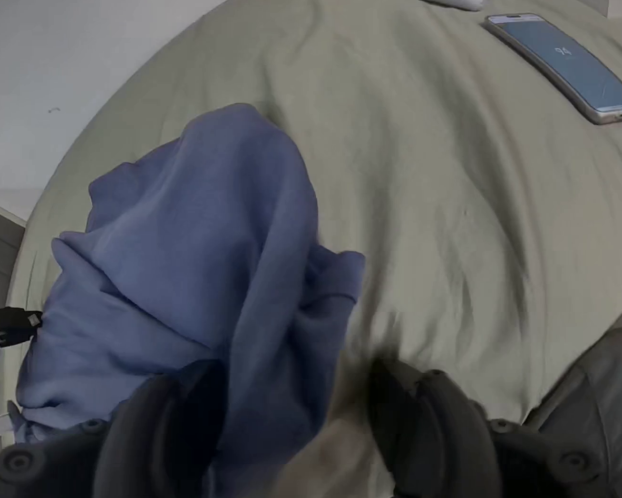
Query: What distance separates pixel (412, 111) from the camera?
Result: 13.8 centimeters.
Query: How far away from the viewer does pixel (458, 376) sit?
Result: 8.3 centimeters.
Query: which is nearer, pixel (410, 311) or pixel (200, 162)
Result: Pixel (410, 311).
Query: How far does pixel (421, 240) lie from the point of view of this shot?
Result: 10.9 centimeters.
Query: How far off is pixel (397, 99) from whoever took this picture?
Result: 14.6 centimeters.
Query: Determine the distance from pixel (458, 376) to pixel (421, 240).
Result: 5.7 centimeters.
